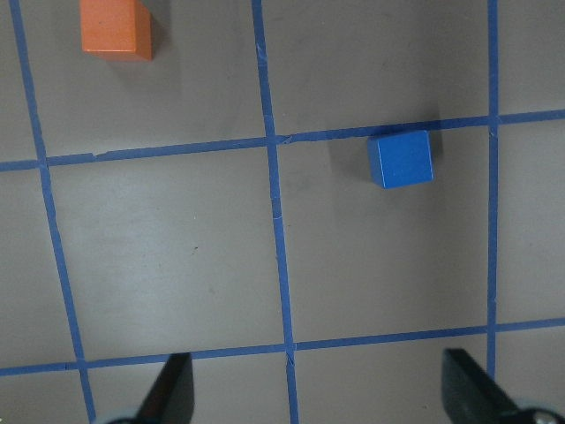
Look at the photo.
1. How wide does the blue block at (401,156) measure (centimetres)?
approx. 5.8 cm
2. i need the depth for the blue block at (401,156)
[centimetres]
approx. 39.2 cm
